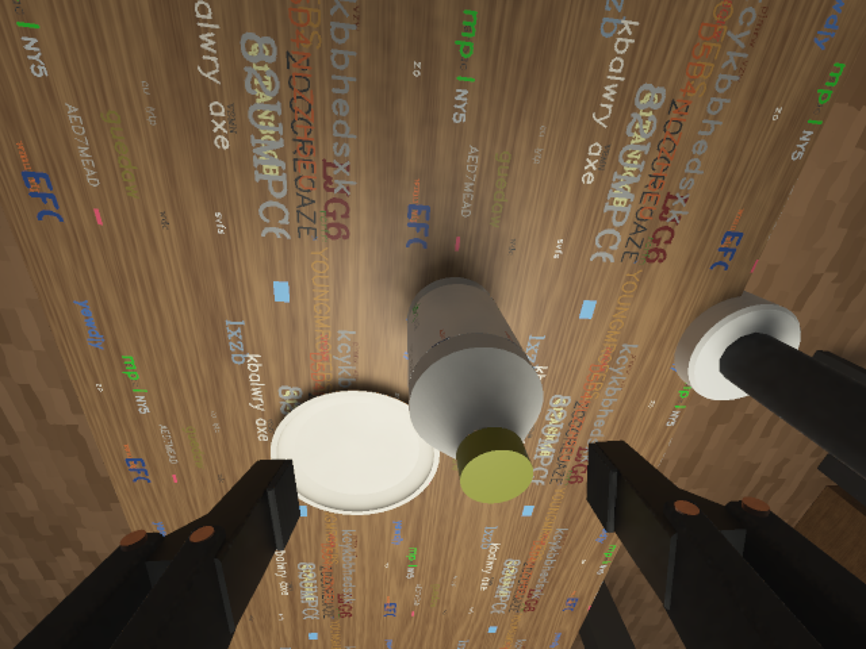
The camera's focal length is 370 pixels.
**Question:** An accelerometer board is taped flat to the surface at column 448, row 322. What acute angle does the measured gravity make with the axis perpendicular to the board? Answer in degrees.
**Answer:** roughly 90°

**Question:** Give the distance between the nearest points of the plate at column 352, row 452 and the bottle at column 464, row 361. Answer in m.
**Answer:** roughly 0.044 metres

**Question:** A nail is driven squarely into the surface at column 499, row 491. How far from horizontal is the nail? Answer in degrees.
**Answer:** roughly 90°

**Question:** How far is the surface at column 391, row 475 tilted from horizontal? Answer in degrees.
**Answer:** roughly 0°

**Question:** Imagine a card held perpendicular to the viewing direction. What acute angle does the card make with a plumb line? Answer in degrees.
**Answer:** roughly 64°

